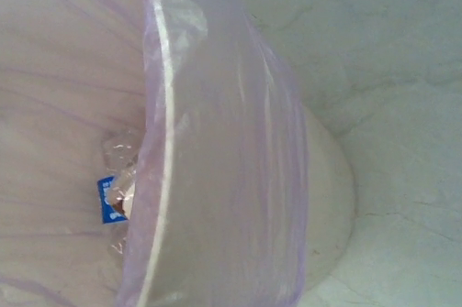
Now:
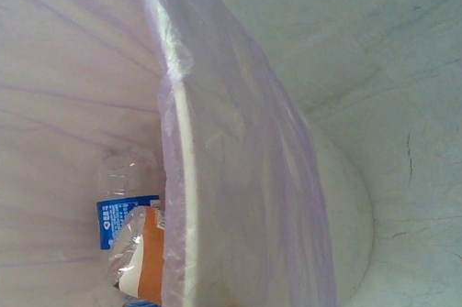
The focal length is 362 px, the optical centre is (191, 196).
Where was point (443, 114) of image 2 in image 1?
out of view
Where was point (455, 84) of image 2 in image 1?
out of view
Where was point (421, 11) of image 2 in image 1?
out of view
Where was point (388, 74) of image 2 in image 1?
out of view
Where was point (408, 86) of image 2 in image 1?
out of view
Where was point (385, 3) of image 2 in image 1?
out of view
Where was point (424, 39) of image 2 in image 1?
out of view
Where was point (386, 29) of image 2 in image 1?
out of view
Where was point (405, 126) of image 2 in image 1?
out of view
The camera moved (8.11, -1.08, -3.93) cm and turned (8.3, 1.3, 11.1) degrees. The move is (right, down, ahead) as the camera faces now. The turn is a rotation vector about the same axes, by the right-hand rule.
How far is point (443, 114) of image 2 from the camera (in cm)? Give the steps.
Same point in image 1: out of view, so can't triangulate
Depth ≈ 29.4 cm
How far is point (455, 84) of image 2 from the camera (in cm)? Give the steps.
Same point in image 1: out of view, so can't triangulate
Depth ≈ 29.0 cm
